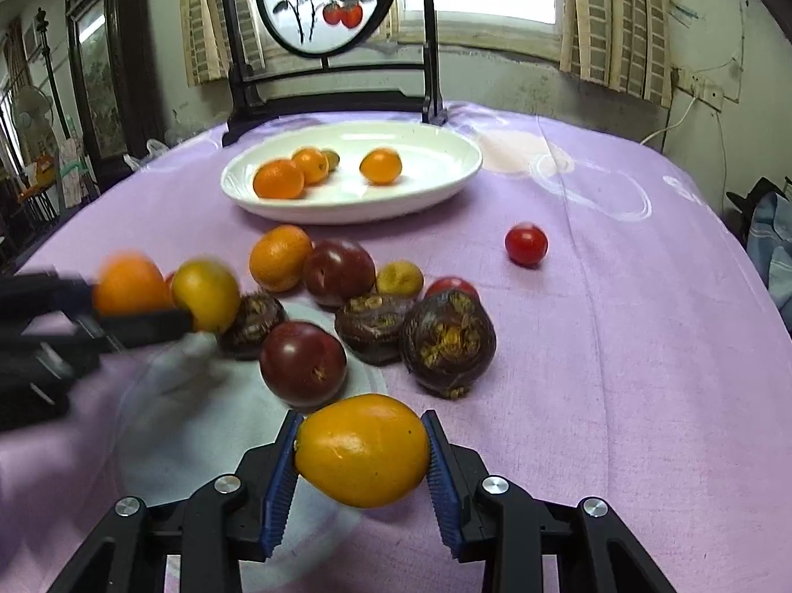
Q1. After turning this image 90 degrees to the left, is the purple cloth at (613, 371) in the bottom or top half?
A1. top

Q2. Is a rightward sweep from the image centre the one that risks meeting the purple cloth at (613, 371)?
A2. yes

